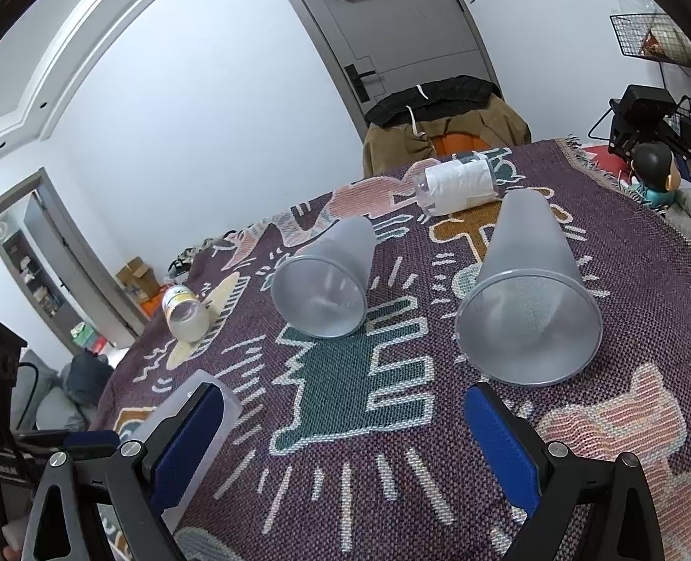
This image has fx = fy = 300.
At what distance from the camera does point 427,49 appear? Around 1251mm.
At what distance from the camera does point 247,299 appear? Around 425mm.
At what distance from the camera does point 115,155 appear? Around 1689mm.
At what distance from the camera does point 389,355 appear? Around 234mm.
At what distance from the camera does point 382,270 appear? Around 339mm.
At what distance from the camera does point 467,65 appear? Around 1270mm.
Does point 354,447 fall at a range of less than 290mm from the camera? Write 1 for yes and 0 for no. 1
